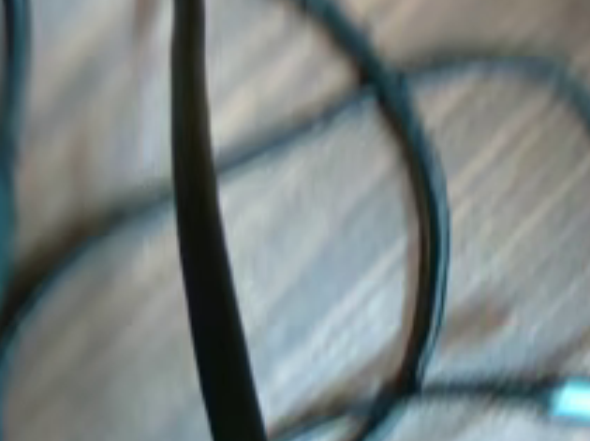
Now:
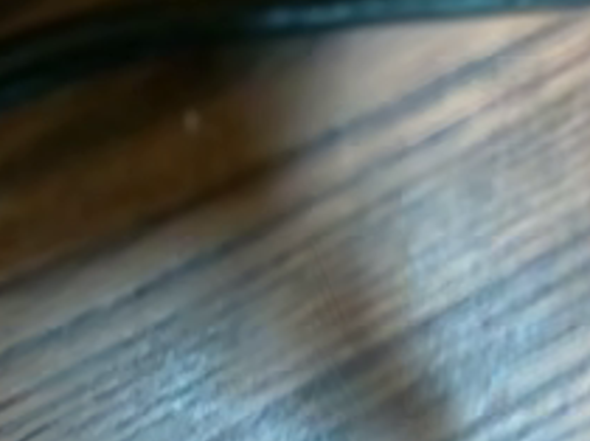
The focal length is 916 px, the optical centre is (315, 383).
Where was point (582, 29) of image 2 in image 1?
[297, 159]
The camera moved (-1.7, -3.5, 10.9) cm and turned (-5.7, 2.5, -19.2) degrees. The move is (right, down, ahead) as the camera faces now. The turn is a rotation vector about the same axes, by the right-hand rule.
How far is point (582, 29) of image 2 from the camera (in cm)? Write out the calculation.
Match in image 1: (297, 159)
Lens distortion: small
Corrected for the turn = (297, 159) rotated by (5.7, -2.5, 19.2) degrees = (349, 61)
Disparity in x = 349 - 582 = -233 px
Pixels from centre = 349 - 315 = 34 px
Depth = (focal length * move right - pixels from centre * move ahead) / disparity = (916 * (-1.7) - 34 * 10.9) / (-233) = (-1557.2 - 370.6) / (-233) = -1927.8 / (-233) = 8.3 cm
